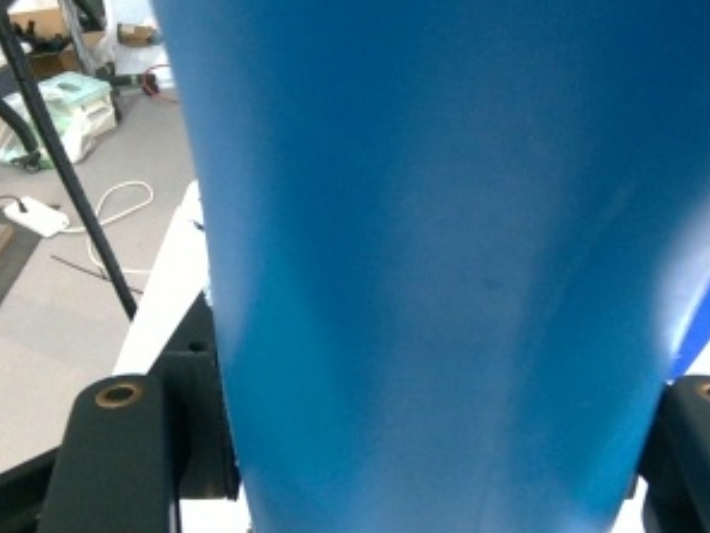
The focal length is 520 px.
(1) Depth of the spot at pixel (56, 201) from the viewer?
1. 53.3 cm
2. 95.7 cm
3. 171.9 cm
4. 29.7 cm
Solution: 3.
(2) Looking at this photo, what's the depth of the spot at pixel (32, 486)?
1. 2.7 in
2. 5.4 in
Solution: 1.
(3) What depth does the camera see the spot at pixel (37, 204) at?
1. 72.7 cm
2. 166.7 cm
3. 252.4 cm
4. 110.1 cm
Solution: 2.
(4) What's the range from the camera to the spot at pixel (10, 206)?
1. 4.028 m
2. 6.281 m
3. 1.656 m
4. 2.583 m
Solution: 3.
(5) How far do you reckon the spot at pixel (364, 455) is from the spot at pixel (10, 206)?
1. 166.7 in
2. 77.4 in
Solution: 2.
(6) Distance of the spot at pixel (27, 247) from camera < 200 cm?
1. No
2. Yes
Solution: 2.
